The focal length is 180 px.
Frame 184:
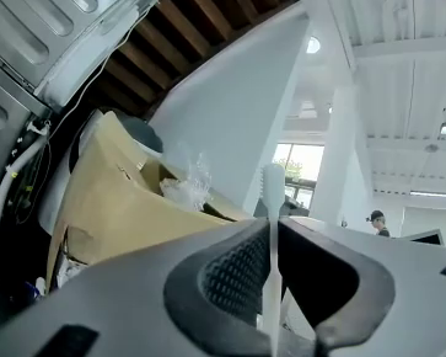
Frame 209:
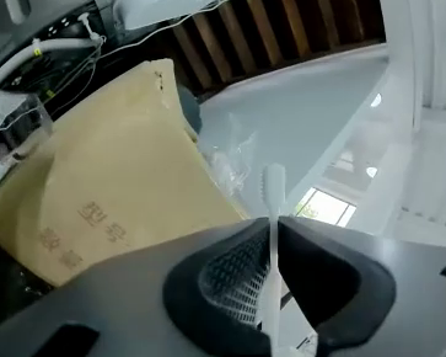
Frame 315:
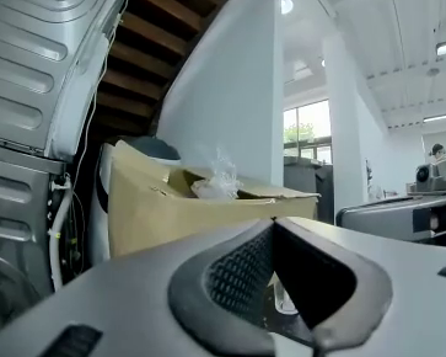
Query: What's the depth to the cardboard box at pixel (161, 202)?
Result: 1.1 ft
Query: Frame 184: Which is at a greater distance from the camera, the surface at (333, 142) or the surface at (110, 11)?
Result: the surface at (333, 142)
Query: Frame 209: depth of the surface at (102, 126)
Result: 0.6 ft
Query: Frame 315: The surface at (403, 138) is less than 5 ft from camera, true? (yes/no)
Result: no
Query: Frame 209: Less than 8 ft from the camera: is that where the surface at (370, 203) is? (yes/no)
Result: yes
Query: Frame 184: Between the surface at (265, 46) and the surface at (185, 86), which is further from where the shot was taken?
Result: the surface at (185, 86)
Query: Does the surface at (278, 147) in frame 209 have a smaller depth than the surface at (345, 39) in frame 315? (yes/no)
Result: yes
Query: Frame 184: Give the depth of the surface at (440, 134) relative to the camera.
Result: 5.1 ft
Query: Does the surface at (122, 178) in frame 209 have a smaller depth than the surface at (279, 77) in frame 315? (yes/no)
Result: yes
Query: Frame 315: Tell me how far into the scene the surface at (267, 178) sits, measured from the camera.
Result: 2.9 ft
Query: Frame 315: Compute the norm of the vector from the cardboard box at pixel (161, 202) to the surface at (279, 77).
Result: 3.0 ft
